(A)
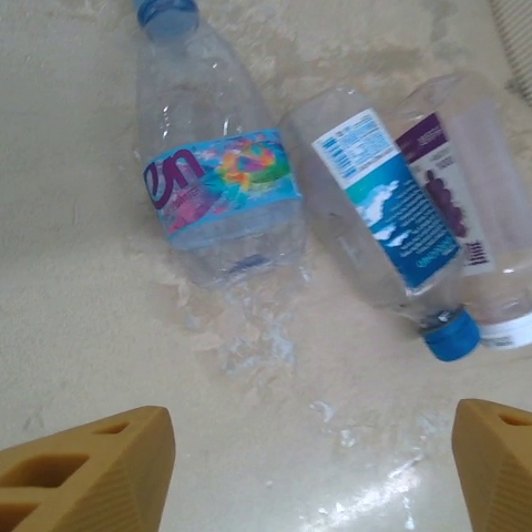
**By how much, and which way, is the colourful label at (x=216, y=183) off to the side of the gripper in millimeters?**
Left by 42 mm.

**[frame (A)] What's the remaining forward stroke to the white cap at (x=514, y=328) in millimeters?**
134 mm.

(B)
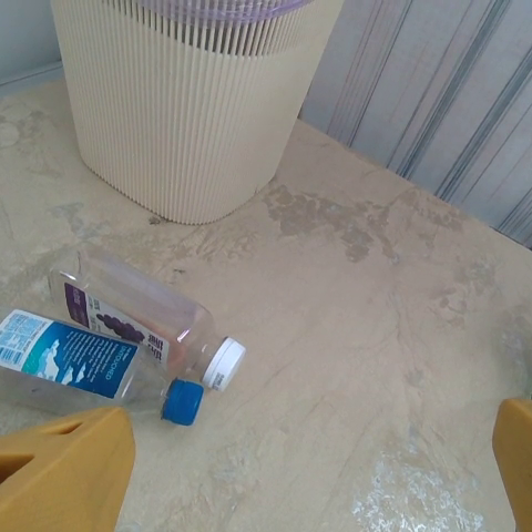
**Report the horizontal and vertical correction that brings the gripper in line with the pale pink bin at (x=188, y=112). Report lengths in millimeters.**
Left by 99 mm / up by 28 mm.

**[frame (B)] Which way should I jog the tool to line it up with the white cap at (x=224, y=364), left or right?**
Left.

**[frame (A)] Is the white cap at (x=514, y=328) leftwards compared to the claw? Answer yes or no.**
No.

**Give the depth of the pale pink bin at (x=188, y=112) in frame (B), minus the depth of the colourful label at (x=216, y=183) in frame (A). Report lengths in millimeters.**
161 mm.

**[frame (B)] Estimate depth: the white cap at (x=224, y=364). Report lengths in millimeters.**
323 mm.

